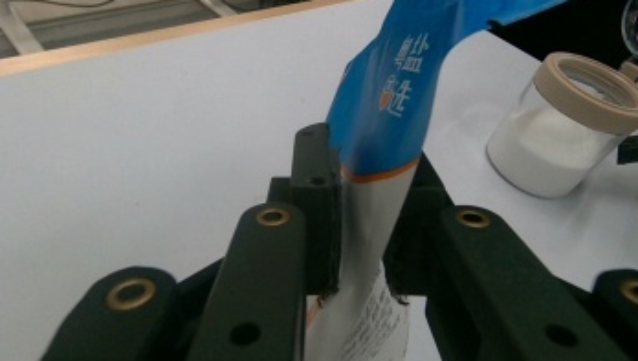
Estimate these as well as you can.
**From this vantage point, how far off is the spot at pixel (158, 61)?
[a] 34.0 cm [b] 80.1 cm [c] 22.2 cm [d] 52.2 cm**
[a] 34.0 cm

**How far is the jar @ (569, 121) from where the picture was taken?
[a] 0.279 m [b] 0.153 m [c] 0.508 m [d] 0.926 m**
[a] 0.279 m

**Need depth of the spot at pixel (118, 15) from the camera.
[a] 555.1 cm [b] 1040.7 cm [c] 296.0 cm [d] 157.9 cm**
[d] 157.9 cm

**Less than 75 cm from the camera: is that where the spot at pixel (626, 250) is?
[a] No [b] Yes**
[b] Yes

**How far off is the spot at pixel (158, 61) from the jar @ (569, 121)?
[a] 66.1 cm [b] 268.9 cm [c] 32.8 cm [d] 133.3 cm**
[c] 32.8 cm

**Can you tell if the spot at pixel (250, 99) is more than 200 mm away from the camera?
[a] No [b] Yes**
[b] Yes

